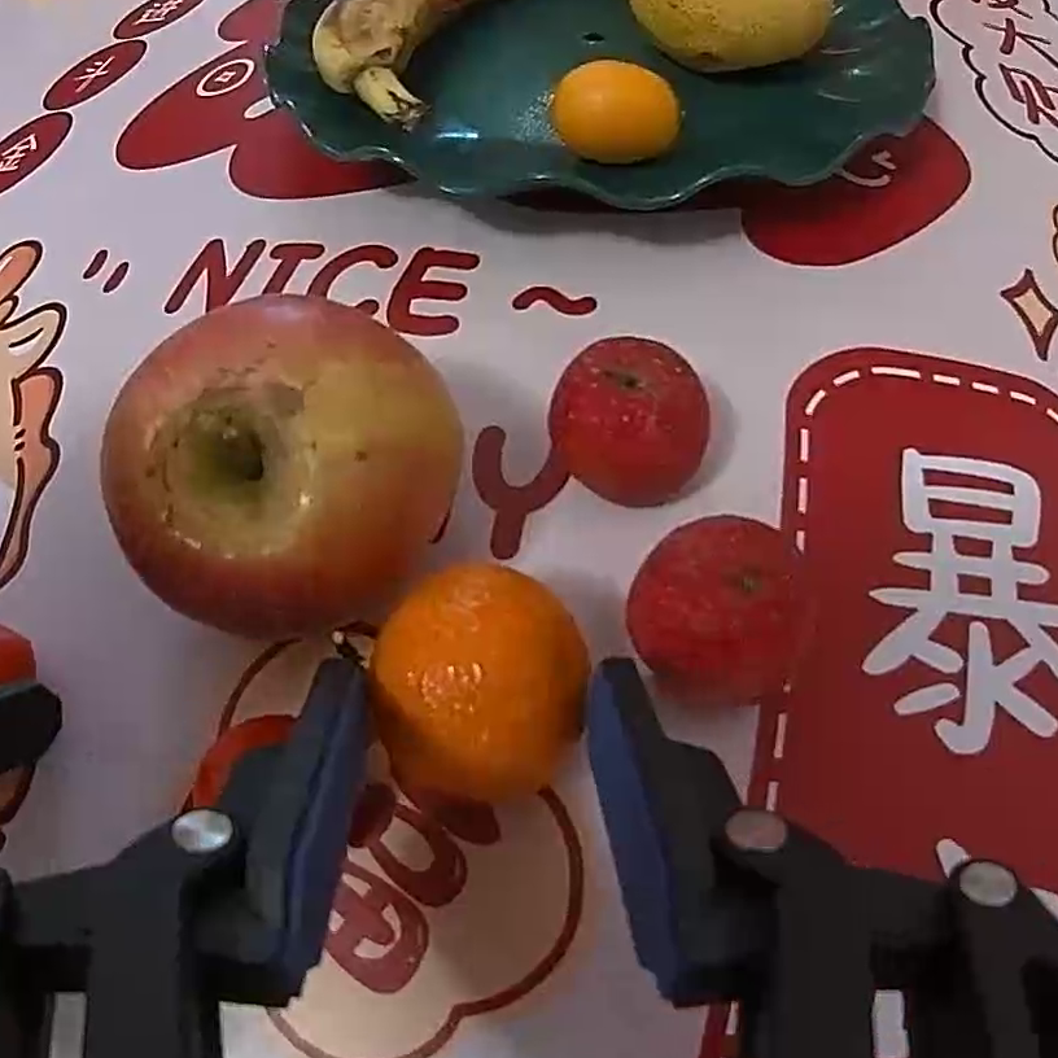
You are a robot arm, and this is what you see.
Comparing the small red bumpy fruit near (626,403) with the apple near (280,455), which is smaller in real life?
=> The small red bumpy fruit.
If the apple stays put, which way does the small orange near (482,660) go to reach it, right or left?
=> Left.
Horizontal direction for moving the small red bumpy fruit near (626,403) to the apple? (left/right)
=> Left.
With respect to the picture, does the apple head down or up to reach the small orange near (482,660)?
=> Down.
